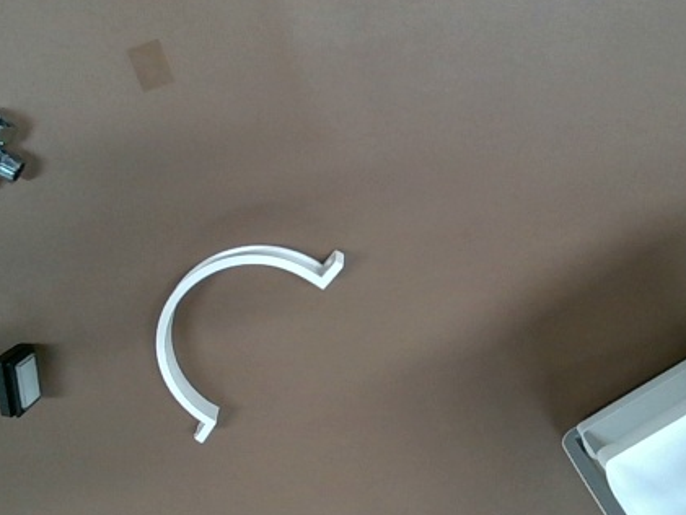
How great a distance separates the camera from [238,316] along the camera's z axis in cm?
51.0

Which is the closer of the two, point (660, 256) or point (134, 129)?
point (134, 129)

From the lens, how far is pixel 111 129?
46.1cm

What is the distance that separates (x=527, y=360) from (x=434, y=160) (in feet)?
0.634

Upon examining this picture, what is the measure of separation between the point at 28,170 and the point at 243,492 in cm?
32.6

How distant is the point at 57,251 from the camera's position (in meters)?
0.486

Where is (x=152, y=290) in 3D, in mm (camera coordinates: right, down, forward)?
(-151, 27, 499)

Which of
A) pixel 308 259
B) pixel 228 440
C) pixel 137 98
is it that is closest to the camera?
pixel 137 98

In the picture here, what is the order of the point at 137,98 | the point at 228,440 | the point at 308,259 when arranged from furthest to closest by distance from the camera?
the point at 228,440 > the point at 308,259 > the point at 137,98

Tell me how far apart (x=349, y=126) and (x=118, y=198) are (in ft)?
0.591

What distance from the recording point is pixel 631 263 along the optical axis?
1.685ft

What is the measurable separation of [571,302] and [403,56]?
0.792 ft

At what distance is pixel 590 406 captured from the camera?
554mm

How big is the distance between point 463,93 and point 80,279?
32.4cm

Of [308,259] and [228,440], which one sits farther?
[228,440]

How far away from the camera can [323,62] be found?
1.491 feet

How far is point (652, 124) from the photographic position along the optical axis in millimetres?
480

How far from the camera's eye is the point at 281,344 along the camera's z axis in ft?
1.706

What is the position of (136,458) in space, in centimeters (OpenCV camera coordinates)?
(-18.2, 17.7, 54.6)

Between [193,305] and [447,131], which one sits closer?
[447,131]

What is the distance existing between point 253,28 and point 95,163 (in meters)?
0.151

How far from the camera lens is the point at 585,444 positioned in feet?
1.747

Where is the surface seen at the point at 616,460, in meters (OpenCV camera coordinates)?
(0.214, 0.159, 0.481)
